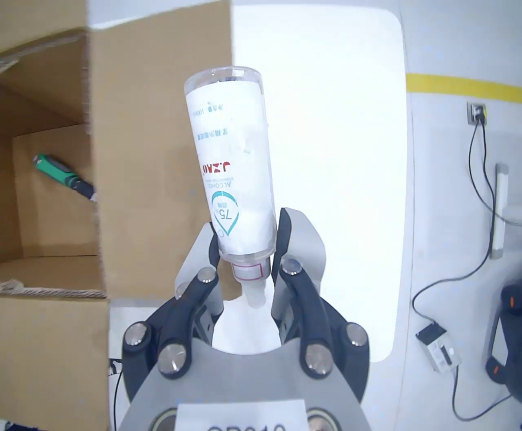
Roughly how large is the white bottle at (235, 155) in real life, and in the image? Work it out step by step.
Actual size ~ 13.4 cm
Opposite edges: (220, 68), (261, 305)
Size in the image = sqrt((261 - 220)**2 + (305 - 68)**2) = 241 px
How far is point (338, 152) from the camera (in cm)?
31.0
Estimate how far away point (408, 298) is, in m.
0.90
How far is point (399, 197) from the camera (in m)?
0.31
